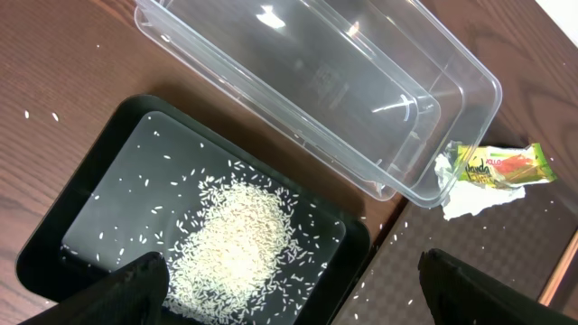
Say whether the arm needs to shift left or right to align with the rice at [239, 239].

left

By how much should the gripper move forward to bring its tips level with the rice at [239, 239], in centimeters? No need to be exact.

17 cm

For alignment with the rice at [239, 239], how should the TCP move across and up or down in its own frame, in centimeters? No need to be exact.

left: 5 cm, down: 13 cm

